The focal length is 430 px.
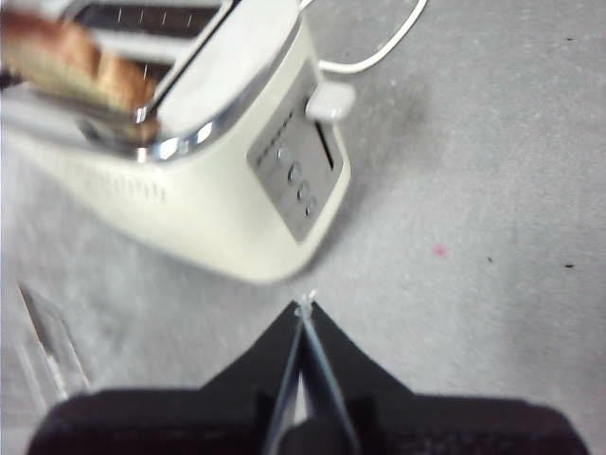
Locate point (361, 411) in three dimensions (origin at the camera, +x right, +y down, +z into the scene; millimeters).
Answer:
(8, 28, 65)

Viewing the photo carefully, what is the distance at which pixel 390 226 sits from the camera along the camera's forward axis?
1.215 ft

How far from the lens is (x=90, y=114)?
254 mm

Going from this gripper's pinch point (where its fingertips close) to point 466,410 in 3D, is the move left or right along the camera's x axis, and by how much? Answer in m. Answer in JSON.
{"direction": "right", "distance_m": 0.021}

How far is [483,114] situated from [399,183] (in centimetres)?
10.4

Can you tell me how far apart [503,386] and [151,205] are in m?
0.262

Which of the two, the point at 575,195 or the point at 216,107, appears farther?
the point at 575,195

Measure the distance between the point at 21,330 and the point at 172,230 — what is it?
0.811ft

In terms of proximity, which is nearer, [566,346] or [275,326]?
[275,326]

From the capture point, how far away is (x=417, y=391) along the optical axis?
0.301 meters

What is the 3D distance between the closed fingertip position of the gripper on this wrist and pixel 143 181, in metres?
0.158

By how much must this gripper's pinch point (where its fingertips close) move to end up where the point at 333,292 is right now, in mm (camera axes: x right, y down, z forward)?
(19, 29, 221)

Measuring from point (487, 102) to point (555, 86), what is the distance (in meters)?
0.059

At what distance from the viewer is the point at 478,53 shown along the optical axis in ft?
1.444

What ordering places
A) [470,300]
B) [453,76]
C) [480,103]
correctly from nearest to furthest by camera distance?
[470,300], [480,103], [453,76]

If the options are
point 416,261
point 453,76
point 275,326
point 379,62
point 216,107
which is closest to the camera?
point 275,326

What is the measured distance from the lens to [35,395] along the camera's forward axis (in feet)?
1.274

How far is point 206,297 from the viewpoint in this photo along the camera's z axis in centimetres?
38.8

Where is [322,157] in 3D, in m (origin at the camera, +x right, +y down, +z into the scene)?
(0.009, -0.051, 0.318)

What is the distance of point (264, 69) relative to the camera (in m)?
0.241

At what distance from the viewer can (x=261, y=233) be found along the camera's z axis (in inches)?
11.56

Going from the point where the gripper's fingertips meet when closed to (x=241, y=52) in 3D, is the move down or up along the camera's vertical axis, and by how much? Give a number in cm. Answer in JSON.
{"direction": "up", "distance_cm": 12.6}

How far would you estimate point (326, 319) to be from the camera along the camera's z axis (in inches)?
4.47

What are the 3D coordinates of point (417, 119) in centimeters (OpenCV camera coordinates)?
(10.5, -10.4, 42.0)

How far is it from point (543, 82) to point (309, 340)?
398 mm

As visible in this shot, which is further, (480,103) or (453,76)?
(453,76)

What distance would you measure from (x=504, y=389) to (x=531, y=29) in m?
0.356
